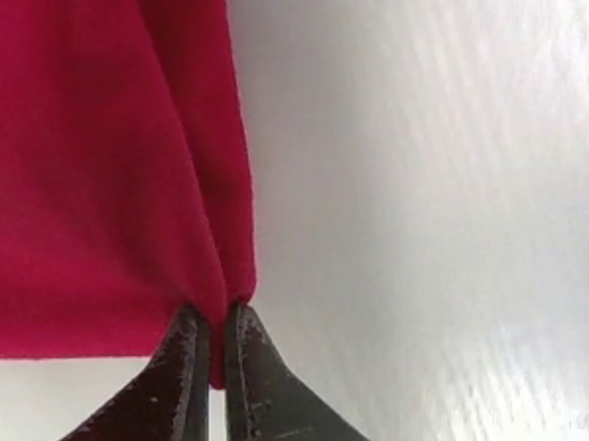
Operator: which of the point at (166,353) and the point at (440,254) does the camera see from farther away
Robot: The point at (440,254)
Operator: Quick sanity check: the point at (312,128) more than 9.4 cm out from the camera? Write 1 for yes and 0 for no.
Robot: 1
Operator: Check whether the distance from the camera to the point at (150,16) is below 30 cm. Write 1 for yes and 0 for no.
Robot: 1
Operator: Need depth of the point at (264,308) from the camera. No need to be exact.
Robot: 17 cm
